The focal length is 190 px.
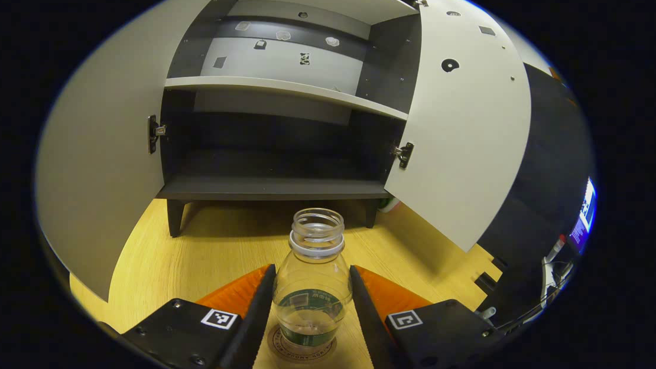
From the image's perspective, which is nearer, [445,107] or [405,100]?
[445,107]

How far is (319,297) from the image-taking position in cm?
10.5

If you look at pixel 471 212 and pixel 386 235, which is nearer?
pixel 471 212

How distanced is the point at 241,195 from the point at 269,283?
18.4 centimetres

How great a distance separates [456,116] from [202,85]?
15.16 inches

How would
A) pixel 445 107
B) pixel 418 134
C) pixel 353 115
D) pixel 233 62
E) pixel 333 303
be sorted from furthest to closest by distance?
pixel 353 115 → pixel 233 62 → pixel 418 134 → pixel 445 107 → pixel 333 303

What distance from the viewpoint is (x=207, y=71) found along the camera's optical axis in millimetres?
334

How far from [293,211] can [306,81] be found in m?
0.40

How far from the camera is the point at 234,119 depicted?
0.43 metres

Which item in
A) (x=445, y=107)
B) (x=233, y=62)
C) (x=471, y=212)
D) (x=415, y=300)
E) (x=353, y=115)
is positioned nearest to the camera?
(x=415, y=300)

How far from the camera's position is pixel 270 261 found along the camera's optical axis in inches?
11.28

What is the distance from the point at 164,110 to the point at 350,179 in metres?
0.38

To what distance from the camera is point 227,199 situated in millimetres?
256

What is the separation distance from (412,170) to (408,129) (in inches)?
3.56

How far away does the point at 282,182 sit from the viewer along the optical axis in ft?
1.07

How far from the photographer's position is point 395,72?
371 mm

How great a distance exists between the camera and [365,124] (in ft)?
1.56

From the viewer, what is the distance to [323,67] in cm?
45.2

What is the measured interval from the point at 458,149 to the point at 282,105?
17.11 inches

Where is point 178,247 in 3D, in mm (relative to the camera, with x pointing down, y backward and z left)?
(129, -244, 267)

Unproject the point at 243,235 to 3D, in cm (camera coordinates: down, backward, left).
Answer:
(11.2, -32.7, 16.3)

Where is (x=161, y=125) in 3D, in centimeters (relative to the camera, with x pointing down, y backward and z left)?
(-10.0, -17.8, 23.3)

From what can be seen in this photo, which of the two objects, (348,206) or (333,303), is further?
(348,206)
